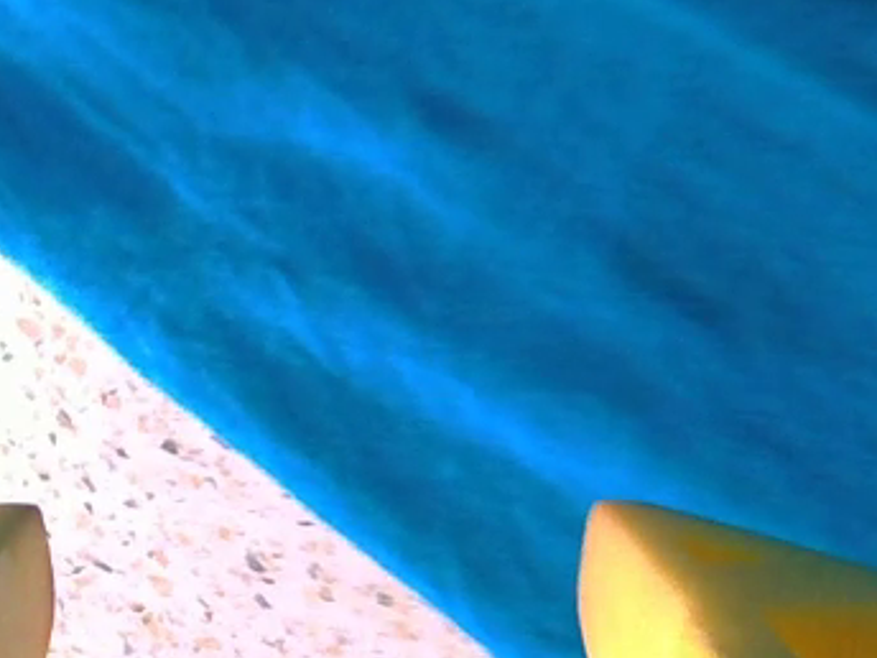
How much left-right adjustment before the fingers are lined up with the t-shirt near 373,21?
-> right 0.7 cm
Would the hand remain short of the t-shirt near 373,21 following a 2 cm forward move along its axis?
A: No
B: Yes
-> B
Where does the t-shirt near 373,21 lie vertically with respect to the gripper's line of approach, according to the wrist camera?
A: up 3.8 cm
B: down 3.8 cm
-> A
